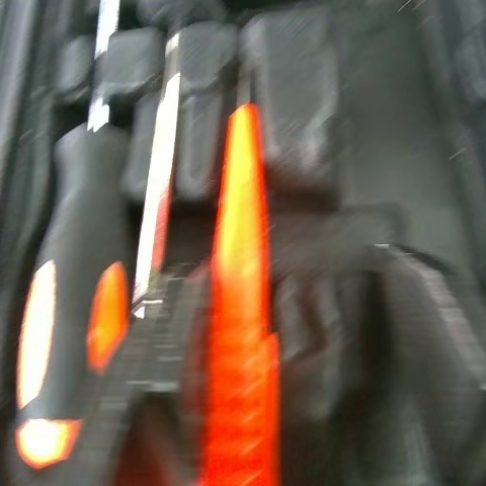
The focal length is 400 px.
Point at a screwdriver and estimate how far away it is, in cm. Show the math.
Location: (75, 323)
Edge pixels: (47, 465), (113, 126)
Apparent size = sqrt((113 - 47)^2 + (465 - 126)^2) = 345 px
Real size: about 8.0 cm
Depth = focal length * real size / apparent size = 400 * 8.0 / 345 = 9.3 cm
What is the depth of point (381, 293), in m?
0.093
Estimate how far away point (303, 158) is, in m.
0.094
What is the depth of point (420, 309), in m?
0.079
